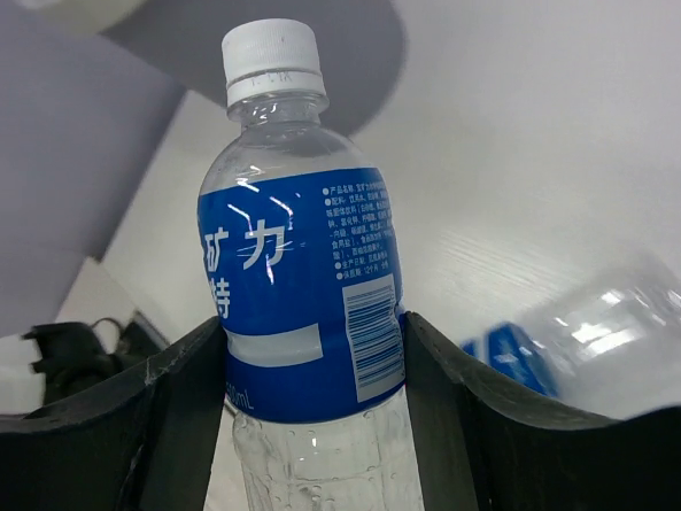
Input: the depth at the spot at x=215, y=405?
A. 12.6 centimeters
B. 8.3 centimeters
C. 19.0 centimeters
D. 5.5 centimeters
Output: B
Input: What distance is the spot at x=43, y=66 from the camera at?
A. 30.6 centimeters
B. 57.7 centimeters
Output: B
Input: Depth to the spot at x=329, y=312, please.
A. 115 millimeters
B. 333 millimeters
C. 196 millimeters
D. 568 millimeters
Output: A
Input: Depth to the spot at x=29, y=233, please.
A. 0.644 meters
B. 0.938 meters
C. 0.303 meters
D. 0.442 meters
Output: A
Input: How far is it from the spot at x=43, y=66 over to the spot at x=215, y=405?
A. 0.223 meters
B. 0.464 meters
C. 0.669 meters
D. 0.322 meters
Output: C
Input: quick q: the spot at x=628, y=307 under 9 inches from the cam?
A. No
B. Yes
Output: A
